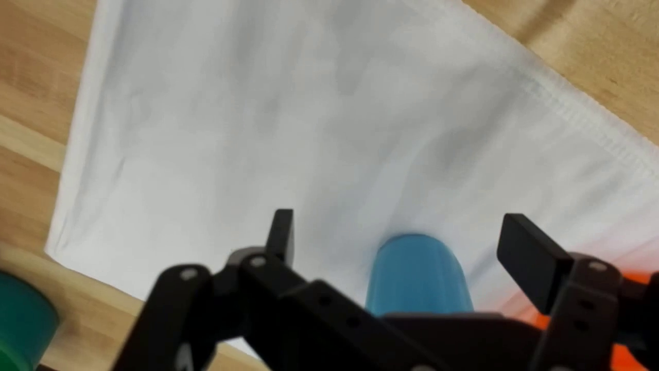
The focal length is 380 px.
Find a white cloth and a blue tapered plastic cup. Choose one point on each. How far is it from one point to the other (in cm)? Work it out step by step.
White cloth: pixel (364, 112), depth ≈ 20.1 cm
Blue tapered plastic cup: pixel (417, 285), depth ≈ 19.1 cm
Gap in the image plane ≈ 9.3 cm
Depth gap = 20.1 - 19.1 = 1.0 cm
Straight-line distance = √(gap in the image plane² + depth gap²) = √(9.3² + 1.0²) = 9.4 cm
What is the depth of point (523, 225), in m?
0.14
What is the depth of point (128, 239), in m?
0.28
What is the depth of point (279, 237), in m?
0.13
